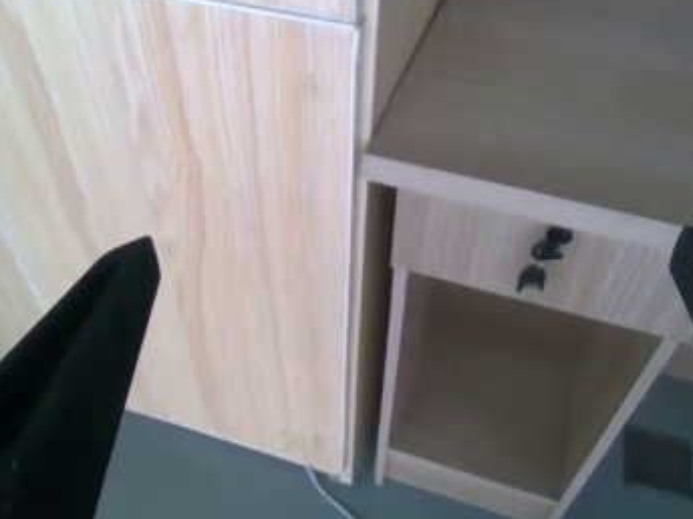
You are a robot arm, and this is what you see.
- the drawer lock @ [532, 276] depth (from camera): 58 cm.
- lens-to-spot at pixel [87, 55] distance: 58 cm.
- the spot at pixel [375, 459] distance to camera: 111 cm.
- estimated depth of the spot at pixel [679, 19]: 72 cm.
